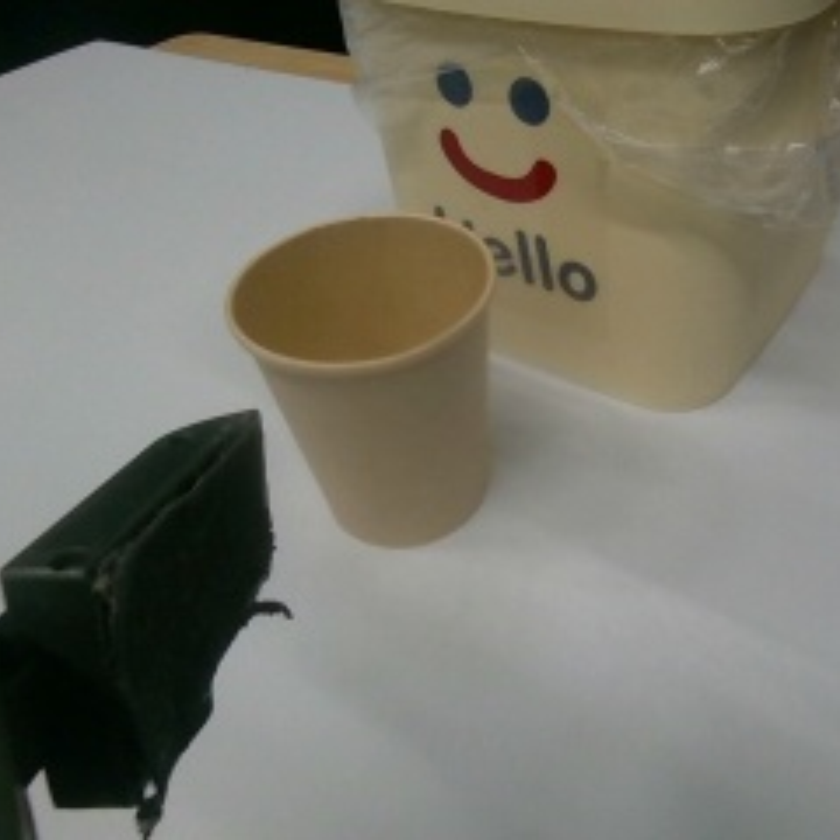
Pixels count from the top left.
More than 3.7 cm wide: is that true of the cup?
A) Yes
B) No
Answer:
A
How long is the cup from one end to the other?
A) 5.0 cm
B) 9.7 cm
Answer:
B
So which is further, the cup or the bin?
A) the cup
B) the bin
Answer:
B
